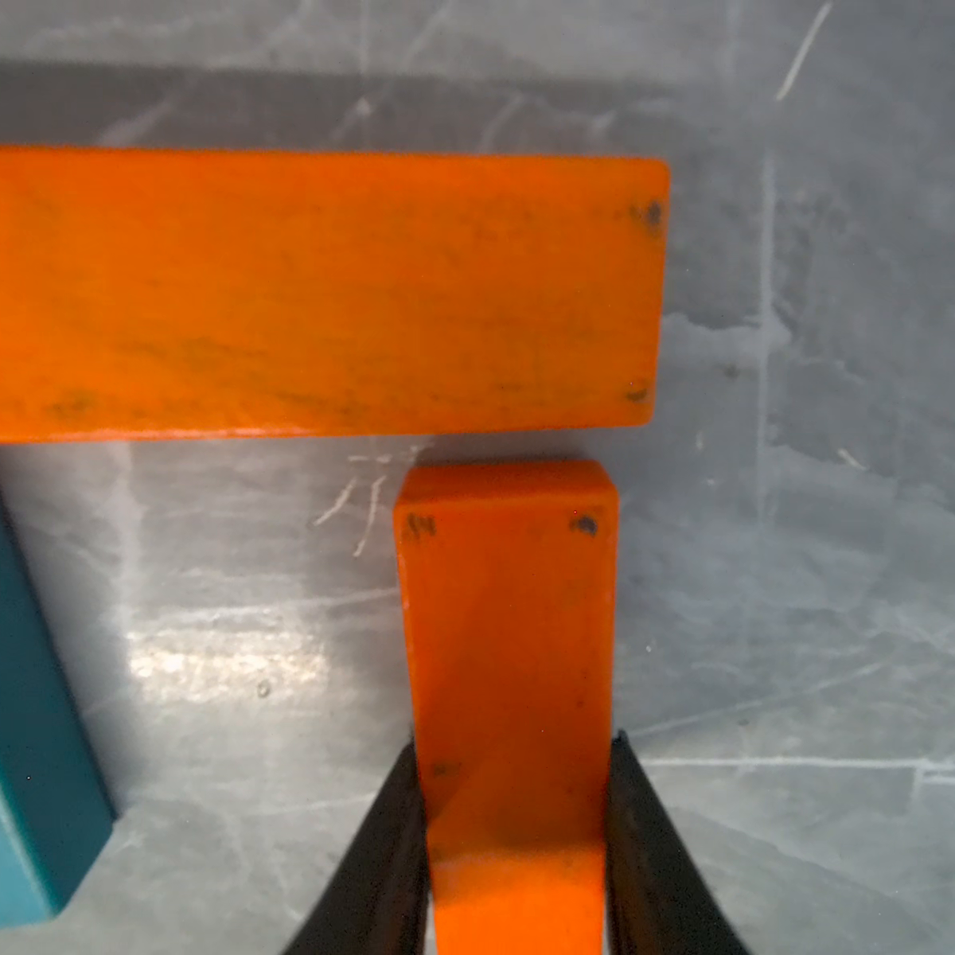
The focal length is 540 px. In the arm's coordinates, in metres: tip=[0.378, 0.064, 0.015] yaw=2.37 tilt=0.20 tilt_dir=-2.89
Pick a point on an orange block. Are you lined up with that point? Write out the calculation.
Orange block: pixel (234, 297)
Going straight down, the gripper lands at: (523, 773)
Gap right in the picture ≈ -0.034 m
Gap up in the picture ≈ 0.075 m
Picture right, in the arm's axes = (cos(yaw), sin(yaw)) = (cos(2.37), sin(2.37)) = (-0.717, 0.697)
Picture up, in the arm's axes = (-sin(yaw), cos(yaw)) = (-0.697, -0.717)
Move = gap right × picture right + gap up × picture up = -0.034 × (-0.717, 0.697) + 0.075 × (-0.697, -0.717) = (-0.028, -0.077) m
Goal = tip + move = (0.378, 0.064) + (-0.028, -0.077) = (0.350, -0.013) m
Distance to move = √((-0.028)² + (-0.077)²) = 0.082 m
Lined up (within 0.02 m)? 0.082 ≥ 0.02, so no
